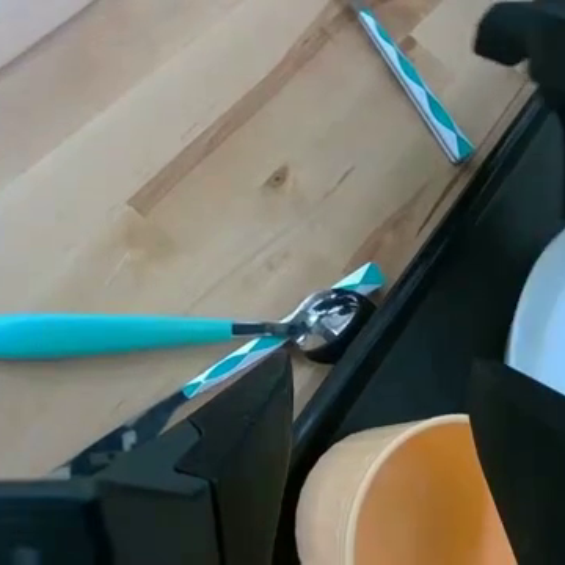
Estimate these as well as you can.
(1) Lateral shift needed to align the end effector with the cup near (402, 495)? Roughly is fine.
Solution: right: 2 centimeters
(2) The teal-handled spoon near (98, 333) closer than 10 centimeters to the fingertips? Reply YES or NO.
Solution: NO
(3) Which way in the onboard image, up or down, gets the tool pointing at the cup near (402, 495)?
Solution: down
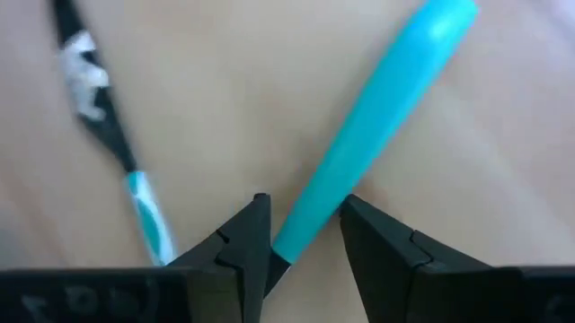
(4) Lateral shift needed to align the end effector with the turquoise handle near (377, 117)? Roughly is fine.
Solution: right: 2 centimeters
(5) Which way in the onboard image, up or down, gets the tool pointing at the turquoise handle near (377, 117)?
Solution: up
